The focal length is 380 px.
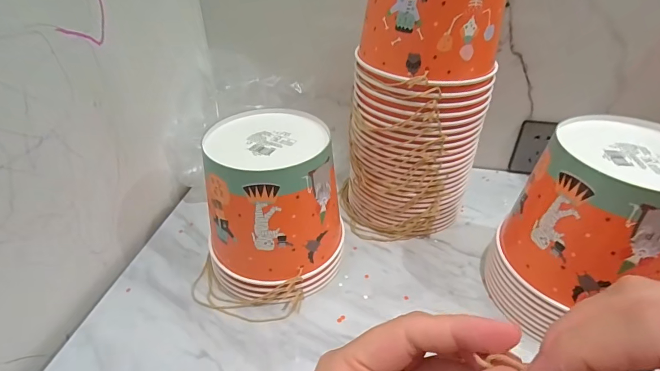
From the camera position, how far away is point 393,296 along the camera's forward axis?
42.8 cm

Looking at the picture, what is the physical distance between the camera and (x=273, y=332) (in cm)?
39.2

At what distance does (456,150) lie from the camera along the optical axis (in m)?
0.436

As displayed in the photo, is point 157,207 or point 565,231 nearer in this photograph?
point 565,231

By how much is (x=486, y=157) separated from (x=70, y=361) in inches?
24.24

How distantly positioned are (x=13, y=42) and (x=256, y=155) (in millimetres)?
217

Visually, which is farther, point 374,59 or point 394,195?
point 394,195

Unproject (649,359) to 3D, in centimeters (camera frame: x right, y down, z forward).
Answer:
(9.7, 5.3, 11.4)

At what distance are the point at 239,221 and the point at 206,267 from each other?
0.423 ft

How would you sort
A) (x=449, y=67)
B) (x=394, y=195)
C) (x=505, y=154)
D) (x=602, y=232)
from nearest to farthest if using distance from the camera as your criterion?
(x=602, y=232) < (x=449, y=67) < (x=394, y=195) < (x=505, y=154)

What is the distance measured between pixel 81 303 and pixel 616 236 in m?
0.522

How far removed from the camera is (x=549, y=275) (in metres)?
0.348

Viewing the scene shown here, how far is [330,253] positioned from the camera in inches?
16.82

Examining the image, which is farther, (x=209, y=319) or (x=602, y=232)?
(x=209, y=319)

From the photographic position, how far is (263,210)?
35.5cm

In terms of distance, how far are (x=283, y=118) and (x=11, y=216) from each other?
10.42 inches

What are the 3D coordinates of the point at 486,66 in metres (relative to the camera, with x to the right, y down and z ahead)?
(0.167, -0.127, 0.400)

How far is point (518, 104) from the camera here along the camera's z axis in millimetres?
567

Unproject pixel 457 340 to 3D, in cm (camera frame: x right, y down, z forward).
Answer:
(5.5, 6.7, 16.1)

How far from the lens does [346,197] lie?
0.555 meters

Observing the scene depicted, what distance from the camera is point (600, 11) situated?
0.479 meters

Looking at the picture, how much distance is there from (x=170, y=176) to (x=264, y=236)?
9.94 inches

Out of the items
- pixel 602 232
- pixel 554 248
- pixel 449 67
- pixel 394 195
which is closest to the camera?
pixel 602 232
